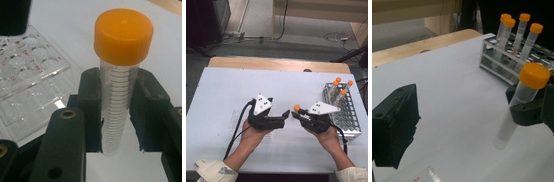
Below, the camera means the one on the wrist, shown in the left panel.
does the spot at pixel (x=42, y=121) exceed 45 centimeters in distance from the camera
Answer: no
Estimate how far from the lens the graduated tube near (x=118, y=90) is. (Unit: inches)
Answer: Close to 3.2 inches.
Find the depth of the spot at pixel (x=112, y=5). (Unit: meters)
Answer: I'd estimate 0.410 meters.
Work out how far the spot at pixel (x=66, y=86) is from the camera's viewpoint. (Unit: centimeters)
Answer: I'd say 26.6 centimeters.
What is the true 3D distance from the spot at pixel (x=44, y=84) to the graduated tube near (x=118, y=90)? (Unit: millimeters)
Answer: ~199 millimeters
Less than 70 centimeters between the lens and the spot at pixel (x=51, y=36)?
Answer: yes
